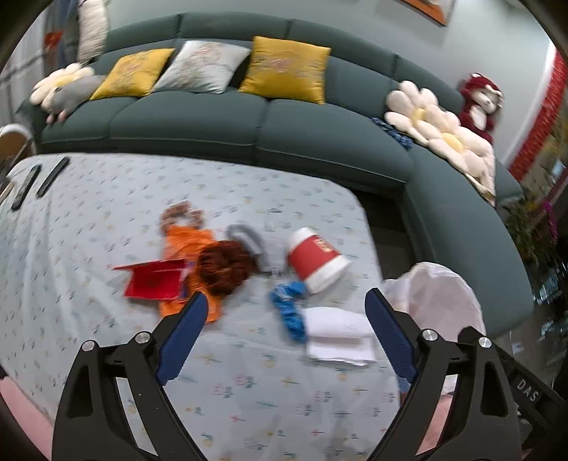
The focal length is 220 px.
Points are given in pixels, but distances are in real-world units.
Give an estimate of the distance between the spot at <190, 359> and the spot at <379, 256>. Round it. The distance is about 96 centimetres.
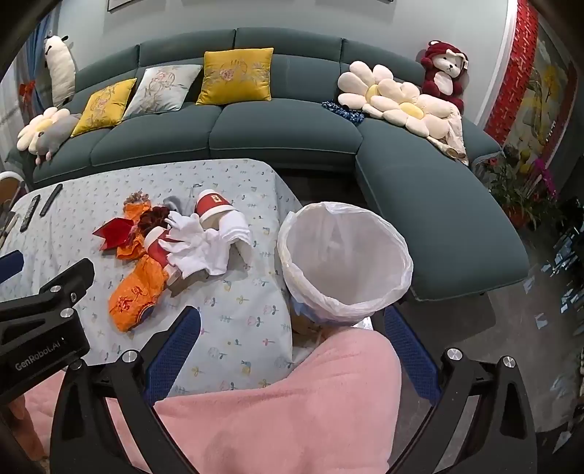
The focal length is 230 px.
Give an estimate of the distance between the spot at <196, 248> and the spot at <176, 328>. Round it. The distance is about 29 centimetres.
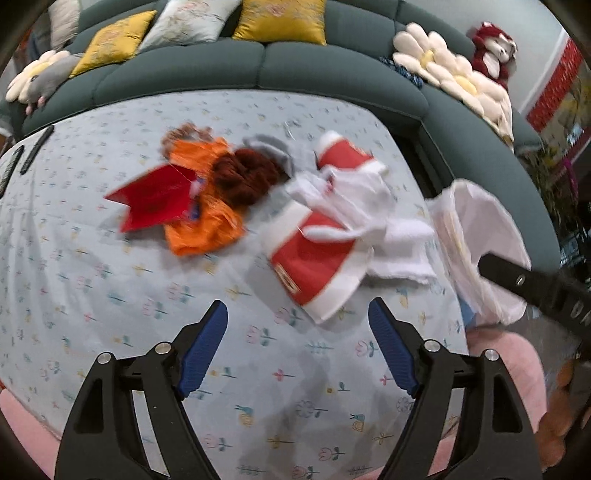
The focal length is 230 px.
Give an estimate of the distance between the spot at <166, 101> and the spot at <364, 313>. Round it. The distance is about 48 centimetres.
